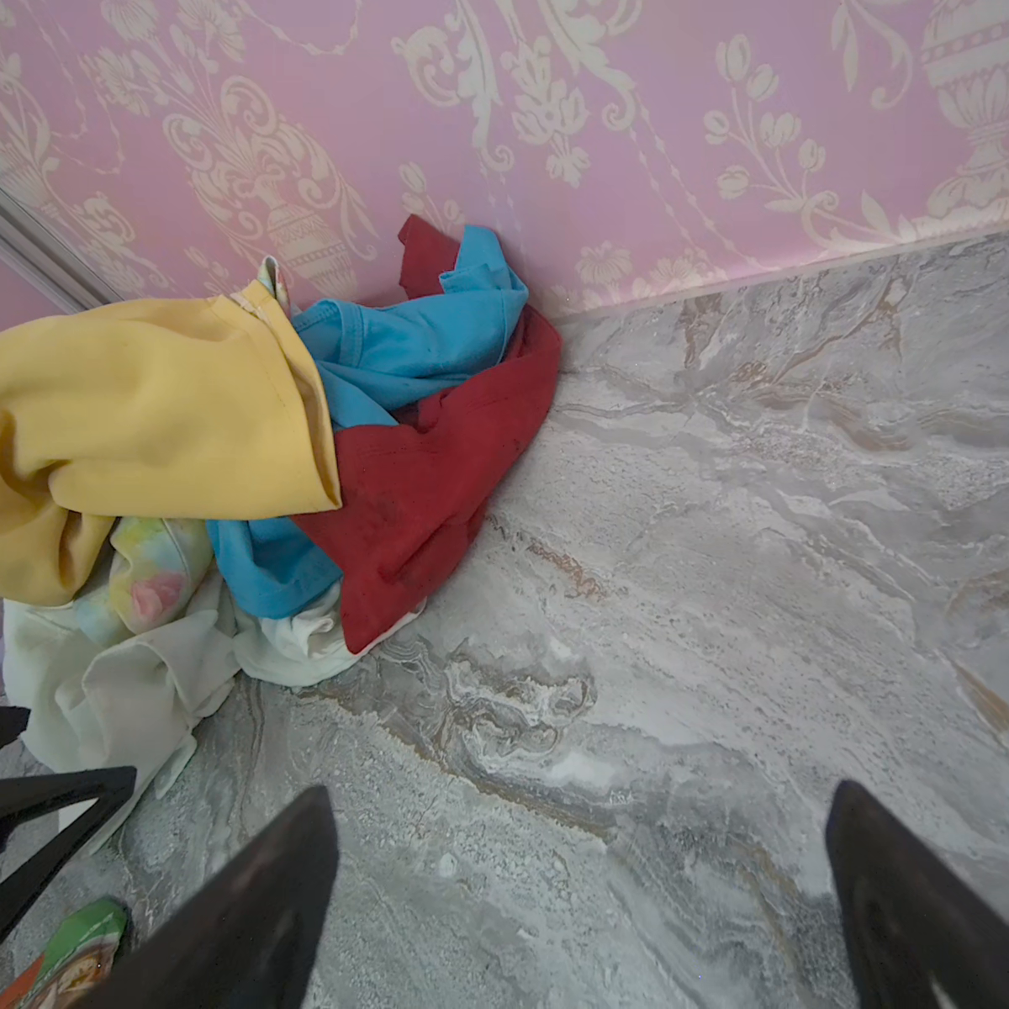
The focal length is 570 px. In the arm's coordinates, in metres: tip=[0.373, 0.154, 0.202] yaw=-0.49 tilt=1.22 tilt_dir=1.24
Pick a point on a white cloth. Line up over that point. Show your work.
White cloth: at (294, 653)
Going straight down, the gripper lands at: (751, 932)
Error right in the image ≈ -0.272 m
Error up in the image ≈ 0.154 m
Image right, in the arm's axes = (cos(yaw), sin(yaw)) = (cos(-0.49), sin(-0.49)) = (0.882, -0.471)
Image up, in the arm's axes = (-sin(yaw), cos(yaw)) = (0.471, 0.882)
Move = error right × image right + error up × image up = -0.272 × (0.882, -0.471) + 0.154 × (0.471, 0.882) = (-0.167, 0.264) m
Goal = tip + move = (0.373, 0.154) + (-0.167, 0.264) = (0.206, 0.418) m
Distance to move = √((-0.167)² + 0.264²) = 0.312 m
Lined up already (within 0.02 m)? 0.312 ≥ 0.02, so no
